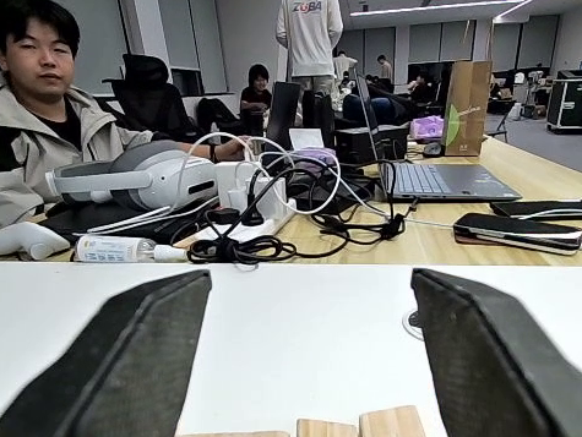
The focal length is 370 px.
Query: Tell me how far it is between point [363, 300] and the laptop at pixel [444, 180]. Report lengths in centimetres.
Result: 55.5
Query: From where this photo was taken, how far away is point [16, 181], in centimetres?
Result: 83.7
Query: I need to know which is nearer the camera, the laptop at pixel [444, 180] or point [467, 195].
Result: point [467, 195]
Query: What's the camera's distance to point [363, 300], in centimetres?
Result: 37.6
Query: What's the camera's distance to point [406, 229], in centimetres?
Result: 59.0
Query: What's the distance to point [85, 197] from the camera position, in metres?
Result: 0.743
